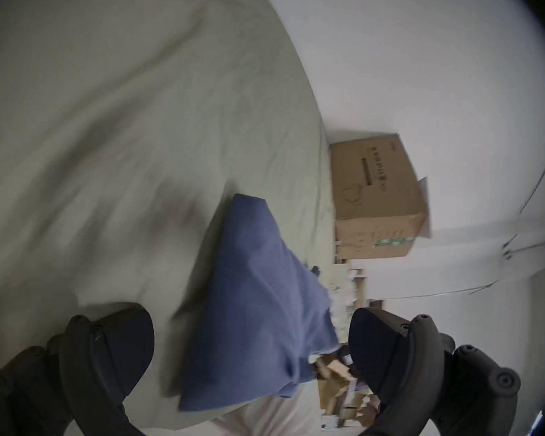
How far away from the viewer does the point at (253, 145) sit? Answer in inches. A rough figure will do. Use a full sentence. From the viewpoint of this photo, the point at (253, 145) is 7 in away.
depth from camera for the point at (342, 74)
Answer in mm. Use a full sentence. From where the picture was taken, the point at (342, 74) is about 824 mm away.
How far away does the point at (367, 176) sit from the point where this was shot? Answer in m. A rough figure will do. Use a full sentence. From the lens, the point at (367, 176) is about 1.01 m away.
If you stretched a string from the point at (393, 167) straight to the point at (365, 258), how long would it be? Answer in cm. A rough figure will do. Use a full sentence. The distance separating the point at (393, 167) and the point at (365, 258) is roughly 63 cm.
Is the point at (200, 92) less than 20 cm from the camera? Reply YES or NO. YES
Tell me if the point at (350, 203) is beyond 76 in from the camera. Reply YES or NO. NO
